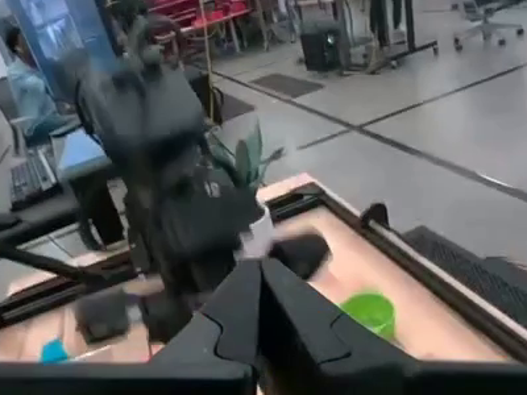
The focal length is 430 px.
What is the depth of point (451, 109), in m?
3.79
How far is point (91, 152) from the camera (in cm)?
127.0
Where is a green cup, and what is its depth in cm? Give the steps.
Position in the image: (368, 307)
Edge pixels: (352, 296), (395, 325)
Span in the image = √((395 - 352)² + (325 - 296)²) = 52 px
Real span ≈ 7.0 cm
Depth = focal length · real span / span in the image = 430 · 7.0 / 52 = 57.9 cm
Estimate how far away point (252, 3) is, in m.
5.71
